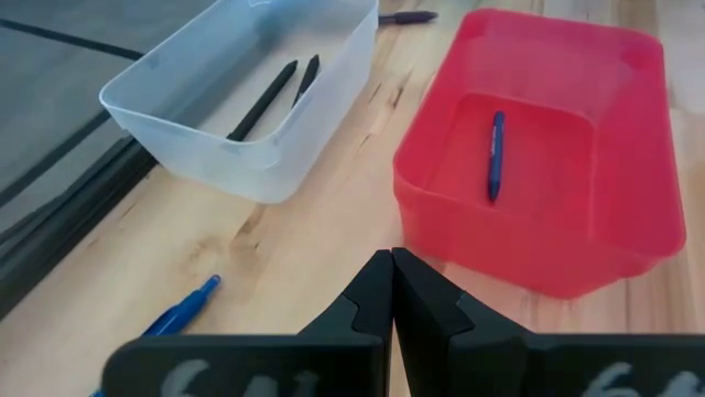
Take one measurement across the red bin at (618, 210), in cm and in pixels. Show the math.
True size ≈ 12.8 cm
Opposite edges: (407, 135), (677, 175)
Size in the image = √((677 − 407)² + (175 − 135)²) = 273 px
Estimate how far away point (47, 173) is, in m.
1.421
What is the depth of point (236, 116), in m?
0.298
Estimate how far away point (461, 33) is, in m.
0.253
